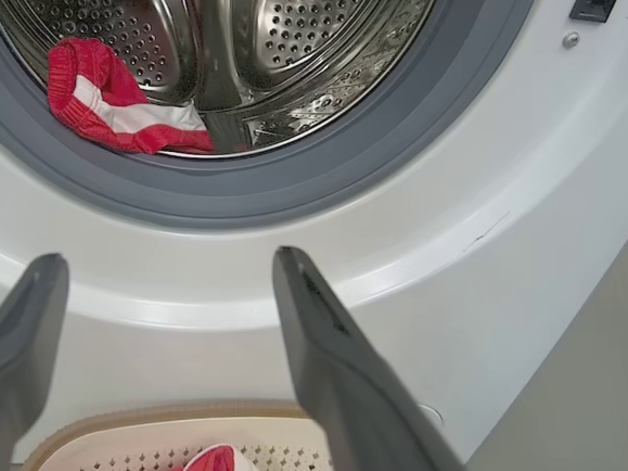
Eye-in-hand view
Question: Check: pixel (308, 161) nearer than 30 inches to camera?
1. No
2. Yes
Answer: 2.

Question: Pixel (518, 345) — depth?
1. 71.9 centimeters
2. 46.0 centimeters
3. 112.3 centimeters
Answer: 2.

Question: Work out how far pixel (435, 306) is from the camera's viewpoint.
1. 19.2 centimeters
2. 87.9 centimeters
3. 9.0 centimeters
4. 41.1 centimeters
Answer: 4.

